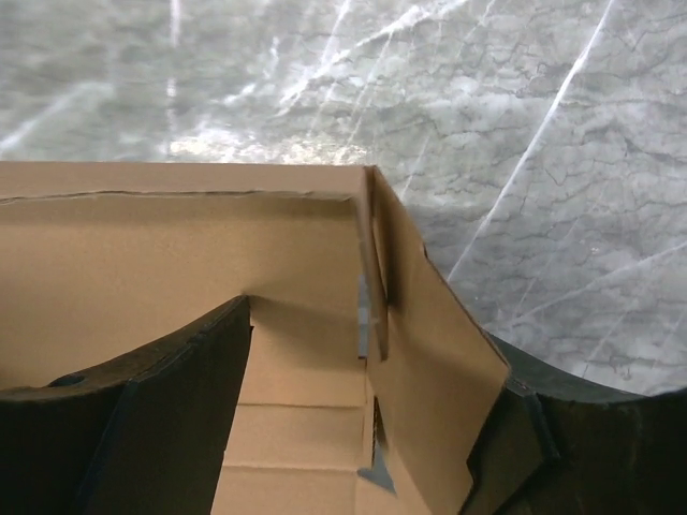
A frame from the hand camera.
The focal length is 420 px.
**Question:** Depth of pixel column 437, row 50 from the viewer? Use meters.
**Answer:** 0.19 m or so.

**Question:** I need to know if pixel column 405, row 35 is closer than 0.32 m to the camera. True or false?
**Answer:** True.

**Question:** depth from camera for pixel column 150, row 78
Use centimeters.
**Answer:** Maybe 21 cm.

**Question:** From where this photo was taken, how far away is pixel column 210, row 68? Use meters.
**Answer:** Somewhere near 0.21 m.

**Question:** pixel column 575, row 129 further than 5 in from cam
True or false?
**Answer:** True.

